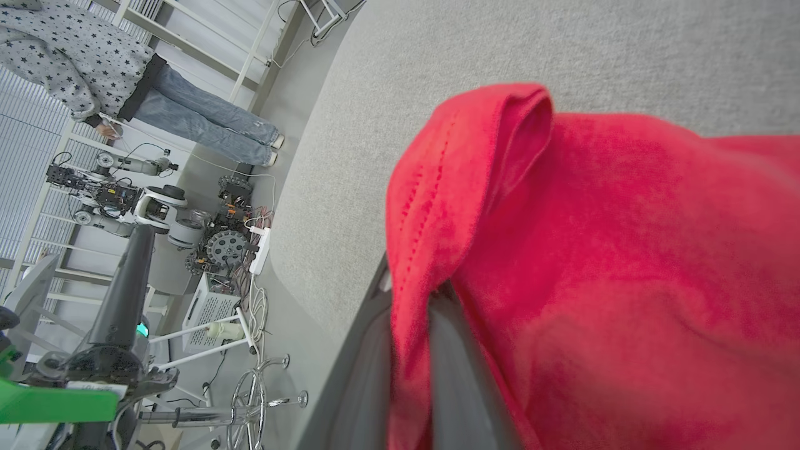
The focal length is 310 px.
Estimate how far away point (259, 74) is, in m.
2.703
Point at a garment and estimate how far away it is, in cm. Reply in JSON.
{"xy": [187, 111], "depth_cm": 174.4}
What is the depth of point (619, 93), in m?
0.142
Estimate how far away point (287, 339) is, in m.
1.381
